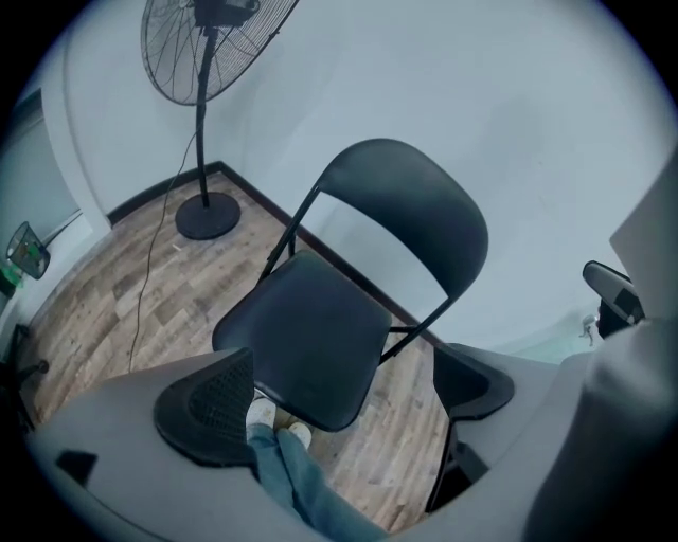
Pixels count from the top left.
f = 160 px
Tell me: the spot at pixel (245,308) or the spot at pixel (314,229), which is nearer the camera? the spot at pixel (245,308)
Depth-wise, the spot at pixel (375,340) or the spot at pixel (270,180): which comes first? the spot at pixel (375,340)
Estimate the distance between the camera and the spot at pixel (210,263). 27.8 in
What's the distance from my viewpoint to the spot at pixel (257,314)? 13.1 in
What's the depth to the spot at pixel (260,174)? 34.0 in
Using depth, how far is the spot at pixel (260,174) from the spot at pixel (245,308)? 36.8 in
